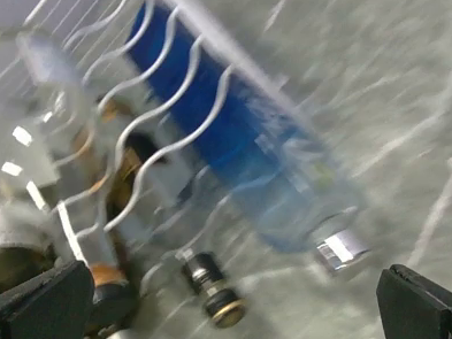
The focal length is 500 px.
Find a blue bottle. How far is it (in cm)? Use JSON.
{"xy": [270, 162], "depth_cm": 35.3}
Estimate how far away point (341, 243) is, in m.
0.321
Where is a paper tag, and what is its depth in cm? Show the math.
Location: (13, 221)
Edge pixels: (12, 246), (14, 201)
Size in the image = √((14 - 12)² + (246 - 201)²) = 45 px
Actual size ≈ 3.1 cm
Distance = focal length × actual size / size in the image = 500 × 3.1 / 45 = 34.4 cm
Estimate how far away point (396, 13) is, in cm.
41.2
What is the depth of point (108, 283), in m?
0.285
